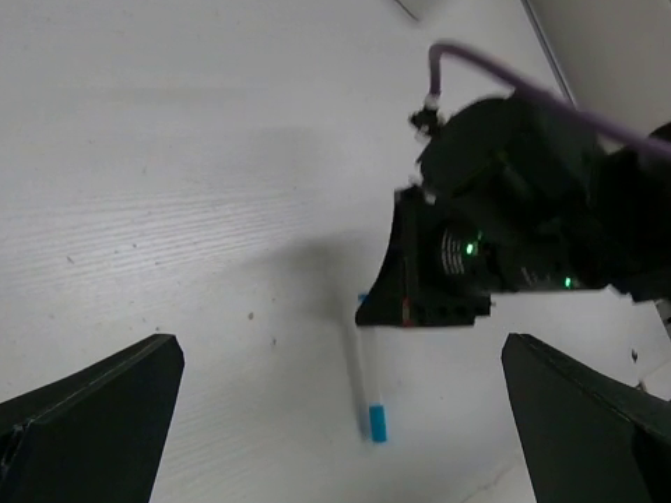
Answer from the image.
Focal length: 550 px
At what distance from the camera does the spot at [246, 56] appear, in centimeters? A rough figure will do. ~51 cm
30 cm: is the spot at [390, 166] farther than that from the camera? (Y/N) Y
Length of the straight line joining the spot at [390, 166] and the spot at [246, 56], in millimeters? ~168 mm
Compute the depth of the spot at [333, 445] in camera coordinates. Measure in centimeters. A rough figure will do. ~41 cm
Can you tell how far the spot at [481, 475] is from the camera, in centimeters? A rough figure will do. ~47 cm
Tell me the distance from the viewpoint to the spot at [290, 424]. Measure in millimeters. ~402 mm
